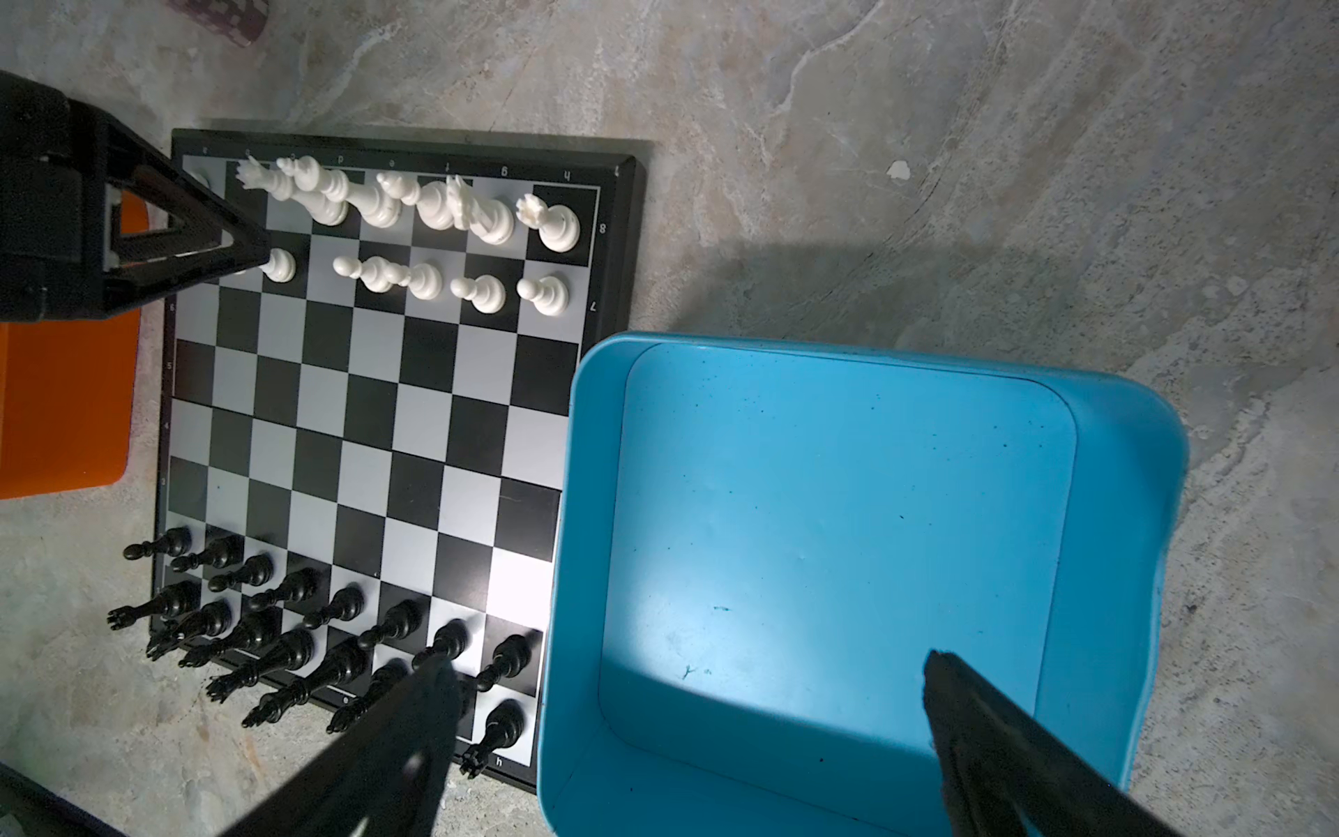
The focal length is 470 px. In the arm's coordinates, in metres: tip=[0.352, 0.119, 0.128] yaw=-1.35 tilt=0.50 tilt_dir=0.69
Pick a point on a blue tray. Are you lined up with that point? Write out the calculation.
Blue tray: at (1131, 507)
Going straight down, the gripper lands at: (748, 526)
Offset right in the picture ≈ 0.120 m
Offset up in the picture ≈ 0.022 m
Picture right, in the arm's axes = (cos(yaw), sin(yaw)) = (cos(-1.35), sin(-1.35)) = (0.219, -0.976)
Picture up, in the arm's axes = (-sin(yaw), cos(yaw)) = (0.976, 0.219)
Move = offset right × picture right + offset up × picture up = 0.120 × (0.219, -0.976) + 0.022 × (0.976, 0.219) = (0.048, -0.112) m
New position = tip + move = (0.352, 0.119) + (0.048, -0.112) = (0.400, 0.007) m
Distance to move = √(0.048² + (-0.112)²) = 0.122 m
Lined up (within 0.02 m)? 0.122 ≥ 0.02, so no
